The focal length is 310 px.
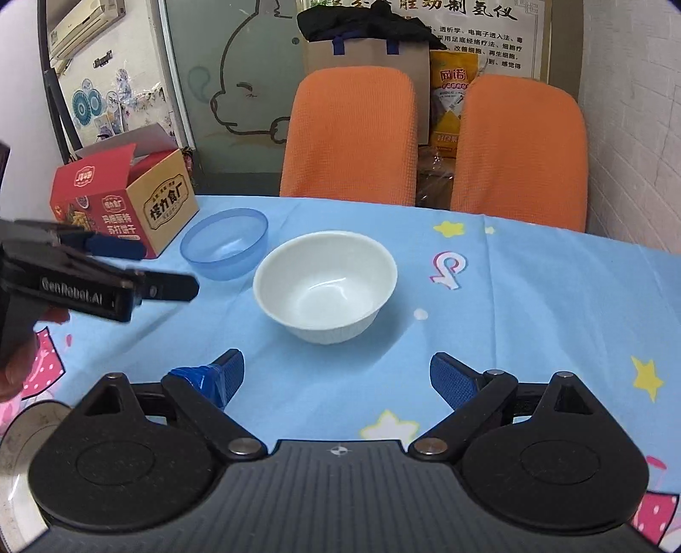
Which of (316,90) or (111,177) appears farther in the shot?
(316,90)

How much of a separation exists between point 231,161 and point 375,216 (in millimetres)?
1425

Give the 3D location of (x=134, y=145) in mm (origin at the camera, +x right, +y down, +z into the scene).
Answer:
(-250, -159, 303)

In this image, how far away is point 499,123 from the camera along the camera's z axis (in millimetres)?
647

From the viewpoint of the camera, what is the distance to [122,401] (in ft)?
0.21

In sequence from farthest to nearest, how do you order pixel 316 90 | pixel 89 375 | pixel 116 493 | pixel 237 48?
pixel 237 48, pixel 316 90, pixel 89 375, pixel 116 493

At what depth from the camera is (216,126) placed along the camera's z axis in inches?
56.43

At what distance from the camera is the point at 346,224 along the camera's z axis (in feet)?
1.26

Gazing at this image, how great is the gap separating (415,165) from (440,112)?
398 millimetres

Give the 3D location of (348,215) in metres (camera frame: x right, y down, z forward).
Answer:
(0.010, -0.078, 0.399)

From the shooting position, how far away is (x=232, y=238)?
0.38 meters

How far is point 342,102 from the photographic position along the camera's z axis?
0.73 meters

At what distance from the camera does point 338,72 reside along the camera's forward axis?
70.5cm

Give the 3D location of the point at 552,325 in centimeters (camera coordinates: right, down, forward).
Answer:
(19.3, 4.5, 24.2)

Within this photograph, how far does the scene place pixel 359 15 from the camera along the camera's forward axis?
78.9cm

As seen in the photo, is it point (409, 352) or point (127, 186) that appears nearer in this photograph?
point (409, 352)

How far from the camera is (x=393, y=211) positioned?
40.0 centimetres

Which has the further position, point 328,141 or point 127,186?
point 328,141

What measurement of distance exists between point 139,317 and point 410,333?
0.28 m

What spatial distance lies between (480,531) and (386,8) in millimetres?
1246

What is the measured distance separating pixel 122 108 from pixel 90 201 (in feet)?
6.15

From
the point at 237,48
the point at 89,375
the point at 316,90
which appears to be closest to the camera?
the point at 89,375

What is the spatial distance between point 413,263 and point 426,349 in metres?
0.11
